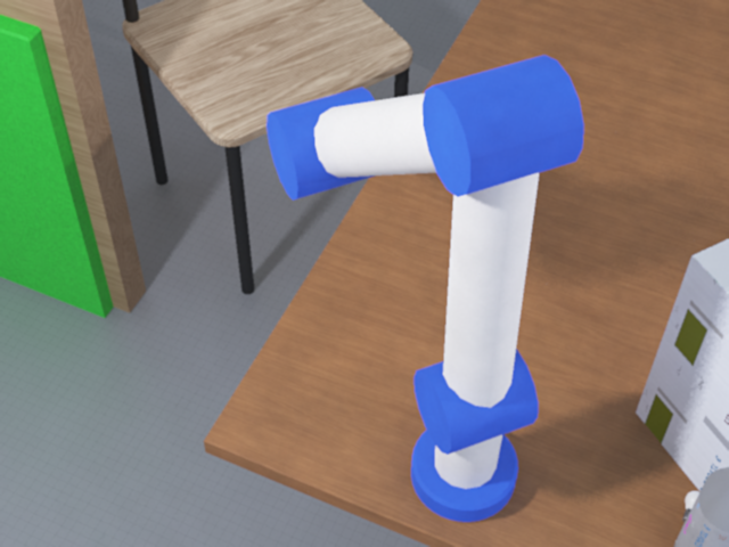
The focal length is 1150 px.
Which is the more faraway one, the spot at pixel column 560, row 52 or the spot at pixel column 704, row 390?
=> The spot at pixel column 560, row 52
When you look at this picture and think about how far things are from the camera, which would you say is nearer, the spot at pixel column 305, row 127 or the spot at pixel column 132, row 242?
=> The spot at pixel column 305, row 127
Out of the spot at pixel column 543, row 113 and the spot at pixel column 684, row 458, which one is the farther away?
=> The spot at pixel column 684, row 458
